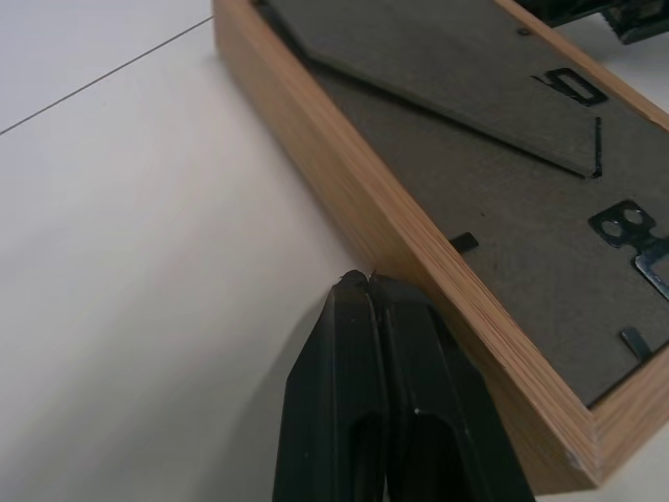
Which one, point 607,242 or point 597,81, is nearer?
point 607,242

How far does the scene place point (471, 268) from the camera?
0.09 m

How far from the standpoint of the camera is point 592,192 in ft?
0.36

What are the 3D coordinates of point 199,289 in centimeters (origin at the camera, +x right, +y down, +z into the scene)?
(-3.4, 0.9, 10.3)

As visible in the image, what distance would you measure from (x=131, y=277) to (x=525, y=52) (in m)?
0.14

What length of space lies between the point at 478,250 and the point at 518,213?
0.02 m

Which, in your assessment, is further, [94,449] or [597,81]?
[597,81]

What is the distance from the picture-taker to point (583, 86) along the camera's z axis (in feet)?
0.43

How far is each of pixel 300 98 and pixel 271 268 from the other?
0.04m

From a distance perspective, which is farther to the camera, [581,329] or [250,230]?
[250,230]

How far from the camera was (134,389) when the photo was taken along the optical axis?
0.296 ft

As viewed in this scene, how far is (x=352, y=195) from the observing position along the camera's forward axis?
99 millimetres

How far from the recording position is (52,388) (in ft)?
0.29

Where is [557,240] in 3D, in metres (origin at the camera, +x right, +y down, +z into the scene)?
(0.054, -0.003, 0.098)

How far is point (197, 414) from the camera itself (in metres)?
0.09

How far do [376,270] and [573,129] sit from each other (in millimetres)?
75

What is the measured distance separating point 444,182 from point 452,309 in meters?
0.03

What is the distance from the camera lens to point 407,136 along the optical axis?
105mm

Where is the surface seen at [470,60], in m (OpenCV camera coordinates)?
(0.042, -0.059, 0.126)

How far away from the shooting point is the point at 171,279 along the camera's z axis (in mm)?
104

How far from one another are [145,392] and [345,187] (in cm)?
6.6
